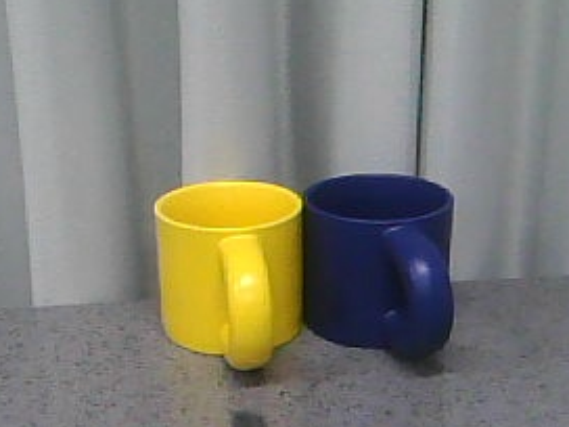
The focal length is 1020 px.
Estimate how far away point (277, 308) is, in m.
0.596
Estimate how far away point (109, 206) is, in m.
0.666
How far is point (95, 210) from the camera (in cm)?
66.4
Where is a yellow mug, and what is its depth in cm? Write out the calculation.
Location: (231, 233)
Edges: (160, 275), (300, 275)
Span in pixels = 300 − 160 = 140 px
True span ≈ 8.3 cm
Distance from the camera = focal length × true span ÷ span in pixels = 1020 × 8.3 ÷ 140 = 60.5 cm
